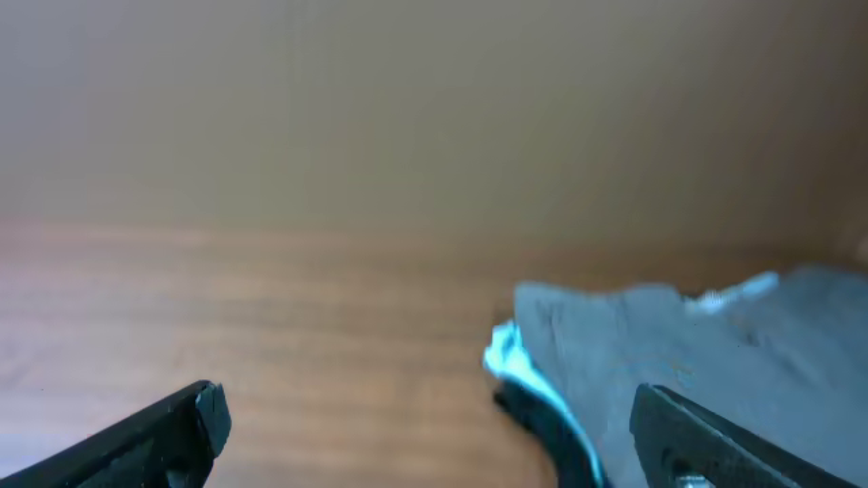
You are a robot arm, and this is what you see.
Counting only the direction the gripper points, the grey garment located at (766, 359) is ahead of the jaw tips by 8.3 in.
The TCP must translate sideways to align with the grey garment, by 10.7 in to the right.
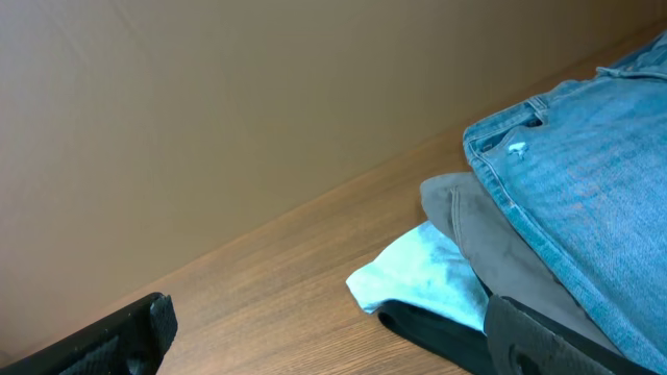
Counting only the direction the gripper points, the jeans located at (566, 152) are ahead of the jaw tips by 9.1 in.
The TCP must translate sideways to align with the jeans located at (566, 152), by 8.7 in to the right.
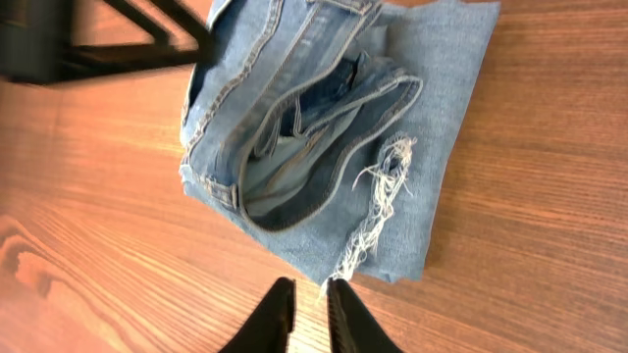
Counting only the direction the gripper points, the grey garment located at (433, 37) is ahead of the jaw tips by 6.9 in.
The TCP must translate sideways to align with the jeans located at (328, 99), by 0.5 in to the right.
